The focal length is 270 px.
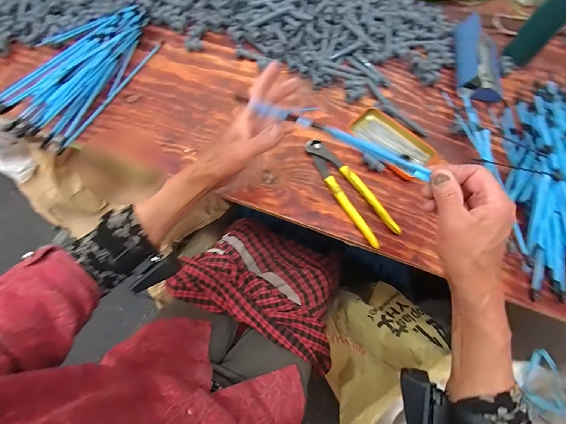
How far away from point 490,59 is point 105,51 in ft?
2.561

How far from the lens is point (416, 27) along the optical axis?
0.595 metres

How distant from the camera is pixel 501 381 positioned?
24.0 cm

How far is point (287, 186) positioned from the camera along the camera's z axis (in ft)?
1.481

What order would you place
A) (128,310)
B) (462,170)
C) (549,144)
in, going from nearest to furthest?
(462,170), (549,144), (128,310)

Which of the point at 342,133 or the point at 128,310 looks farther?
the point at 128,310

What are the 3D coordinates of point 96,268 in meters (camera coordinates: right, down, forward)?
(-0.229, 0.070, 0.335)

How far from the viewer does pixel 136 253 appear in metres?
0.355

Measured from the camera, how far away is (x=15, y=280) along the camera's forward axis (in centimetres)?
26.9

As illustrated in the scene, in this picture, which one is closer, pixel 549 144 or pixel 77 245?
pixel 77 245

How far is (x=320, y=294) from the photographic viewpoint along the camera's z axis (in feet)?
1.983

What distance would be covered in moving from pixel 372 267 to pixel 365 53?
2.208ft

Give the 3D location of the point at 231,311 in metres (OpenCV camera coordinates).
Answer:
(-0.101, 0.197, 0.539)

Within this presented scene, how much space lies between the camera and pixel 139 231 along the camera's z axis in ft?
1.139

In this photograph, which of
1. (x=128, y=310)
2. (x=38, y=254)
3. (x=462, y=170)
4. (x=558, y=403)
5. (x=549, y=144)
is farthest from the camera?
(x=128, y=310)

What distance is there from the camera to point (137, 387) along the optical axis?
1.035 feet

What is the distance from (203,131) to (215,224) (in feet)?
1.952

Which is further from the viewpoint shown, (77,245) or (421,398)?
(77,245)

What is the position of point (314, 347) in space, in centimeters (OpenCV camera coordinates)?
(6.3, 27.3, 55.1)

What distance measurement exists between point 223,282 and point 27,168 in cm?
82.5

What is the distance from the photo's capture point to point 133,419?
0.861 feet

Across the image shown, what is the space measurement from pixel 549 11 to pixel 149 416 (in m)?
0.888

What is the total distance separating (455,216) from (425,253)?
17.0cm
